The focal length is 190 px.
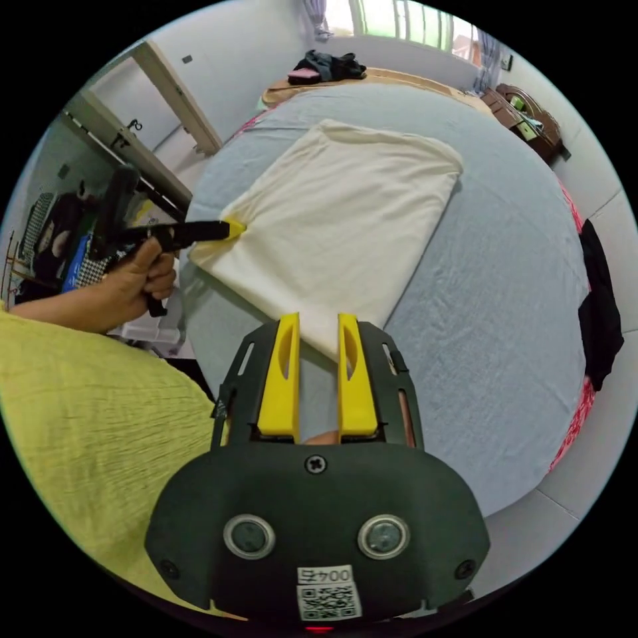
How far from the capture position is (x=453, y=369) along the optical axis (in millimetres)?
271

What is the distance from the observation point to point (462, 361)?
270 millimetres

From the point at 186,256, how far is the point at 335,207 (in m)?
0.369

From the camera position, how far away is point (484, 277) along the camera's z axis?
0.281m

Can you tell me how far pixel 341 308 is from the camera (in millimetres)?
291

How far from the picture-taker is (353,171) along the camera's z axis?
318 mm

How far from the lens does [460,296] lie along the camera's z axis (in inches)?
11.19

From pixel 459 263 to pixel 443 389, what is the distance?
0.239 metres

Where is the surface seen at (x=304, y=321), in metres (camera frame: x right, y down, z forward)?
(-0.028, -0.006, 0.289)

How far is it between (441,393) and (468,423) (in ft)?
0.312

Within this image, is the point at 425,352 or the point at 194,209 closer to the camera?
the point at 425,352

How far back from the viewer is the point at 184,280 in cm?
35.9

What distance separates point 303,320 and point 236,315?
0.136 meters

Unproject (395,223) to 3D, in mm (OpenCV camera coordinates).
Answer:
(135, -185, 296)

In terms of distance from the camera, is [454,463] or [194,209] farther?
[194,209]

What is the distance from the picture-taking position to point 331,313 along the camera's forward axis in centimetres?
29.3

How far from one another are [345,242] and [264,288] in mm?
160

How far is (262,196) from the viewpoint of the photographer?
0.328 metres

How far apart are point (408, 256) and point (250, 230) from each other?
11.75 inches

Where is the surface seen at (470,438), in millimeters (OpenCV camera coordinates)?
(285, 216, 246)
